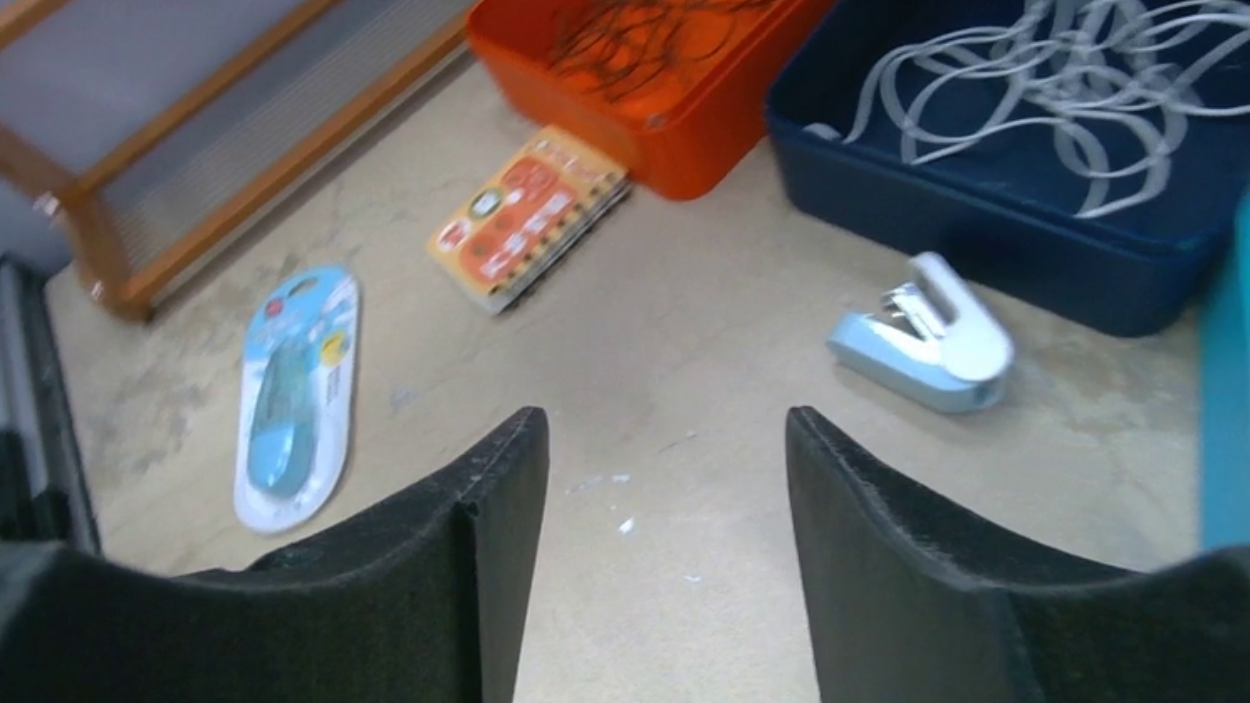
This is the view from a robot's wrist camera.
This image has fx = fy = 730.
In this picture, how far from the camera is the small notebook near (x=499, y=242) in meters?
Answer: It's 0.399 meters away.
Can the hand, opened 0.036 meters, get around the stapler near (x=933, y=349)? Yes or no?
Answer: No
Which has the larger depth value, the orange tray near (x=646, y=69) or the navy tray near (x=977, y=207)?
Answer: the orange tray
